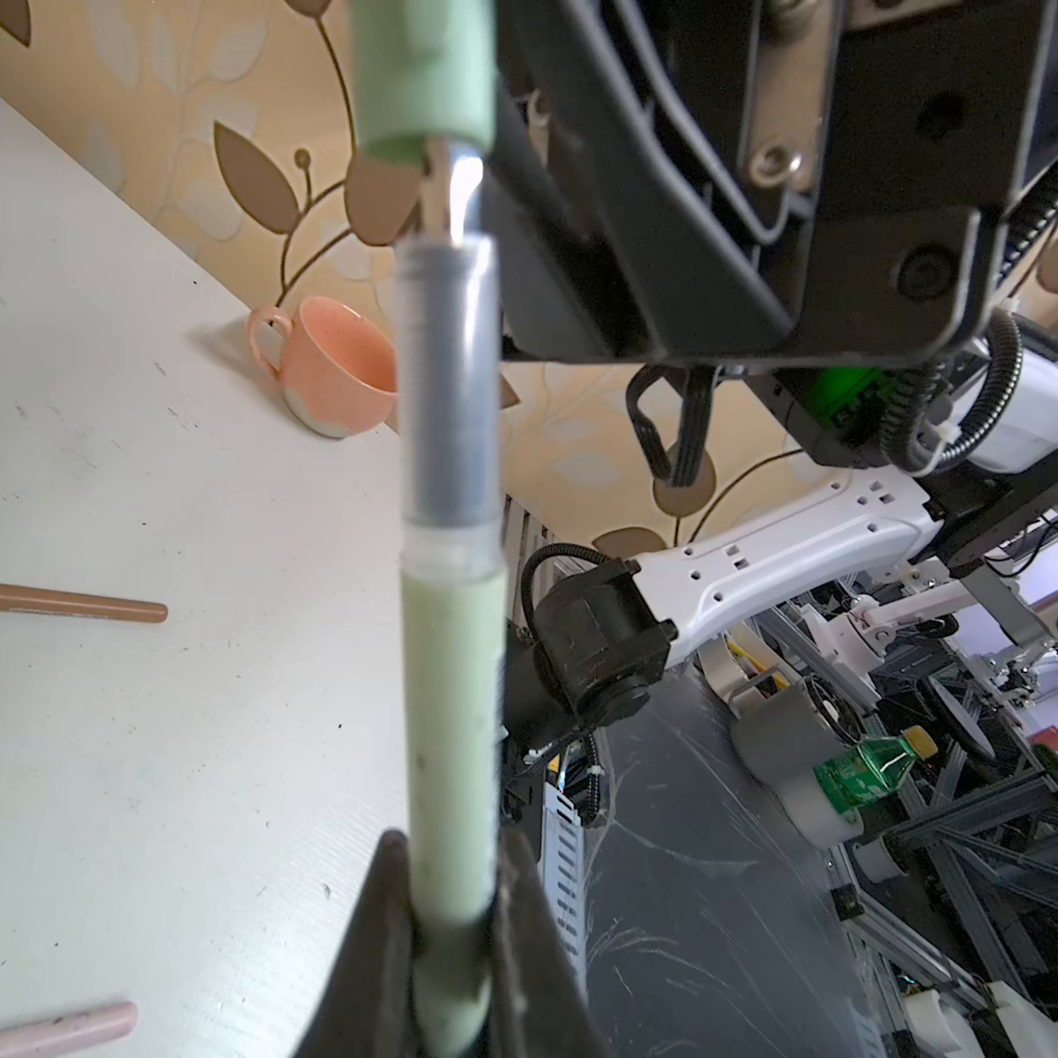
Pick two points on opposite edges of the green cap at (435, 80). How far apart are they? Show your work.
Actual size ~ 1.3 cm
Endpoints: (351, 82), (495, 80)
Size in the image = sqrt((495 - 351)**2 + (82 - 80)**2) = 144 px
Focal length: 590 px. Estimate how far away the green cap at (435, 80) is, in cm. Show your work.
Depth = focal length * actual size / size in the image = 590 * 1.3 / 144 = 5.3 cm
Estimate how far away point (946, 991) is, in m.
0.65
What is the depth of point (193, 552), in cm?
37.6
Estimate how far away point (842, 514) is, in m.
0.39
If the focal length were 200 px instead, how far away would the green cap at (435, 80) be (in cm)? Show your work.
Depth = focal length * actual size / size in the image = 200 * 1.3 / 144 = 1.8 cm
